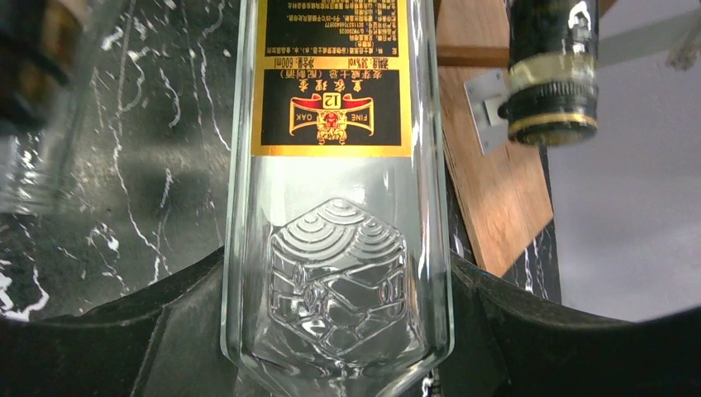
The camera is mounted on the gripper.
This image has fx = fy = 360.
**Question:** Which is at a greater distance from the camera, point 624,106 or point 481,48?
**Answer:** Point 624,106.

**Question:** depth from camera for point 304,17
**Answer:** About 11.0 centimetres.

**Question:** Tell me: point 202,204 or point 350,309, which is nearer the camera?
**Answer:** Point 350,309.

